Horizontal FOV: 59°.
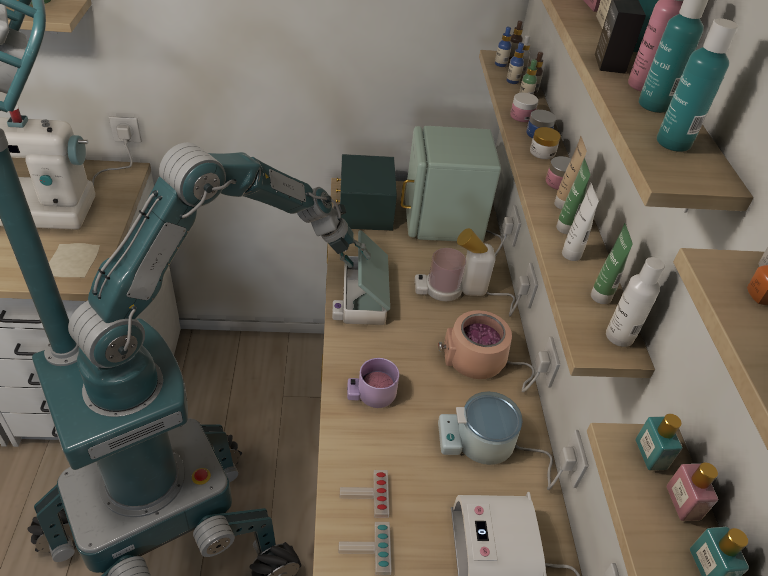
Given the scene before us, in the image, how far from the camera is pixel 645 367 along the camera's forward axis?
1.044 m

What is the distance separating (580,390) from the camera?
4.430ft

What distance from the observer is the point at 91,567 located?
5.341 ft

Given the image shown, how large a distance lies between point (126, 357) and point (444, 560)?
2.430 ft

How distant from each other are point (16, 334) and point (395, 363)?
3.537ft

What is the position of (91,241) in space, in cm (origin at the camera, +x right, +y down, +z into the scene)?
(-81.2, -12.9, 186.7)

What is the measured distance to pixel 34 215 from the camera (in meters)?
1.850

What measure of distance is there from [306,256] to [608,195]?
1395mm

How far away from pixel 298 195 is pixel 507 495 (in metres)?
0.782

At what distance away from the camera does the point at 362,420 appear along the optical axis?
1516 mm

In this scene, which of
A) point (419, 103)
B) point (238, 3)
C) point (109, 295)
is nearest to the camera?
point (109, 295)

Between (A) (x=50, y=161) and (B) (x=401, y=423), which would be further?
(A) (x=50, y=161)

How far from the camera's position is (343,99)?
6.630 ft

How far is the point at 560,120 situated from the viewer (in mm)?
1535

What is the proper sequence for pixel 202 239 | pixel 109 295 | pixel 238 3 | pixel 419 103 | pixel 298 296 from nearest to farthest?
pixel 109 295
pixel 238 3
pixel 419 103
pixel 202 239
pixel 298 296

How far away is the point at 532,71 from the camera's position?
1576mm

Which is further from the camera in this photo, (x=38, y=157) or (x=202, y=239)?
(x=202, y=239)

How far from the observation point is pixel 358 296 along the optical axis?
178.9 centimetres

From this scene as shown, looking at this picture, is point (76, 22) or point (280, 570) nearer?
point (76, 22)

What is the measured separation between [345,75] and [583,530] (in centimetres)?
137.1

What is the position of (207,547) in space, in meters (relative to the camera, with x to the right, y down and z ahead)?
(-0.442, 0.650, 1.685)

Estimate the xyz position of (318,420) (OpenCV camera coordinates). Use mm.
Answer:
(-237, 479, 2432)

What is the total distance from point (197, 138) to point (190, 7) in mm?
410
